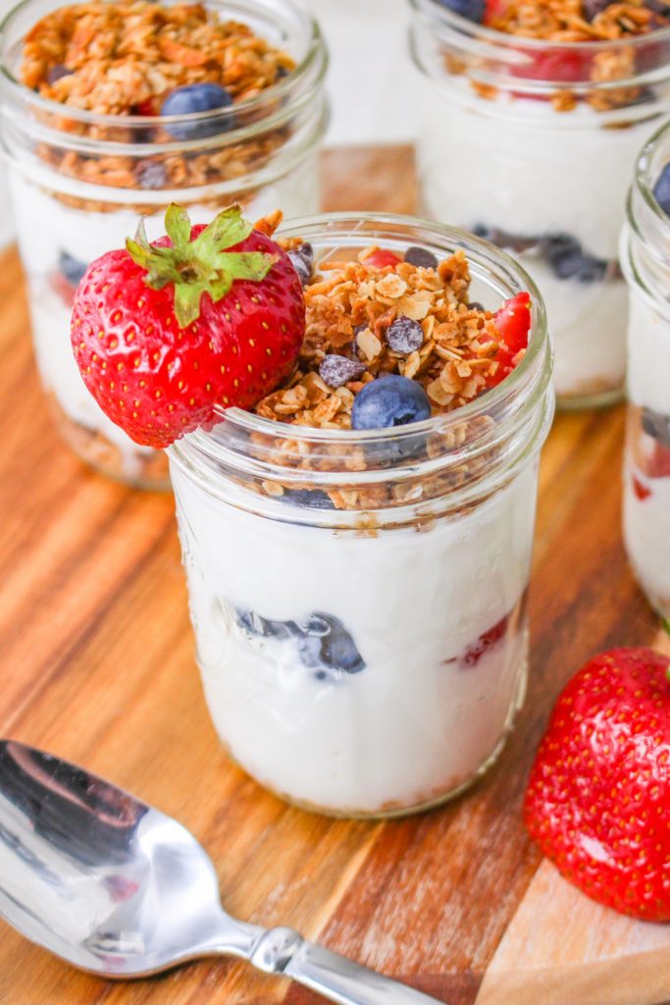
Q1. So how far away from us is the blueberry at (389, 403) in this picture?
A1. Around 37.3 cm

Q2. Between the sliced strawberry at (514, 322) and the spot at (241, 76), which is at greater depth?
A2. The spot at (241, 76)

Q3. Estimate depth: the glass jar at (370, 572).
A3. Around 38.6 cm

Q4. Which is further off, the spot at (622, 569) or the spot at (507, 508)?
A4. The spot at (622, 569)

Q5. What is the distance between the camera and the red strawberry at (185, 326)?
A5. Around 36.3 cm

Q6. Can you measure the sliced strawberry at (514, 322) to the blueberry at (389, 403)?
A6. Around 3.8 cm

